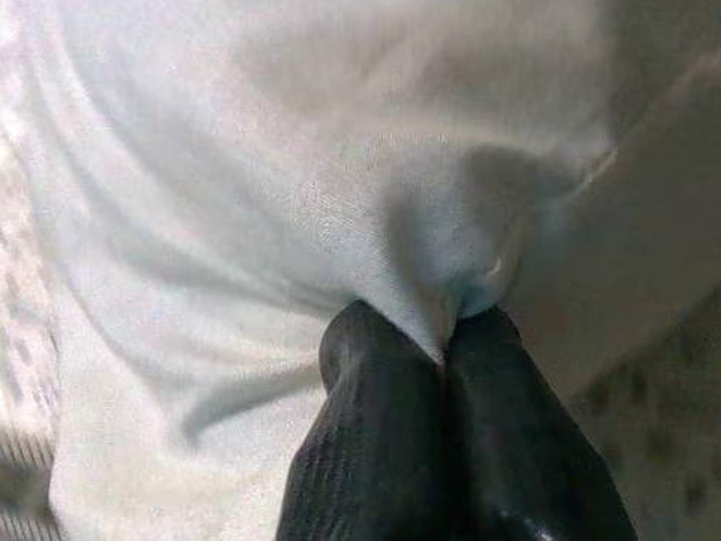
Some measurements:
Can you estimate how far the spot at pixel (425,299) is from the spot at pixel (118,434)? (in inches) 4.3
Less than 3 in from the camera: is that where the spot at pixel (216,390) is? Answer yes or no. No.
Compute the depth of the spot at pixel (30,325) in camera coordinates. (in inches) 11.9
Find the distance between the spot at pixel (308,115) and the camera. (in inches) 3.4
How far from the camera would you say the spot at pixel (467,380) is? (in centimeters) 7.1
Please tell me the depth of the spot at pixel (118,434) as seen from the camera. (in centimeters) 15.2
